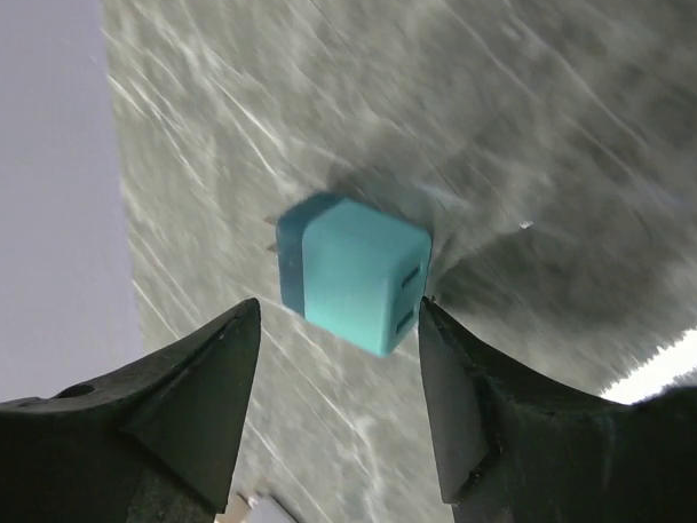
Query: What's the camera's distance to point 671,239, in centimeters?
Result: 9.9
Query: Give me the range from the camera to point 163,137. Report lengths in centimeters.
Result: 21.3
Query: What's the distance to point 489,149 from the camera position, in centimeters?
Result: 11.6
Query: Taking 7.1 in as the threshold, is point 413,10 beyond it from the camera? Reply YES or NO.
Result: NO
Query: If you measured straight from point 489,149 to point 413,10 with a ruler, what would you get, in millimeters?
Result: 40
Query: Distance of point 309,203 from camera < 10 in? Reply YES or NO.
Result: YES
